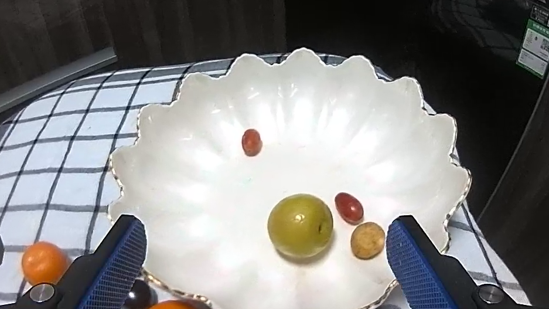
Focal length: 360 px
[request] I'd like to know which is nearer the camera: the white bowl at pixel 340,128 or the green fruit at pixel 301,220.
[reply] The green fruit
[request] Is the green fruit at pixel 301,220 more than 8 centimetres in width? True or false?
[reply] False
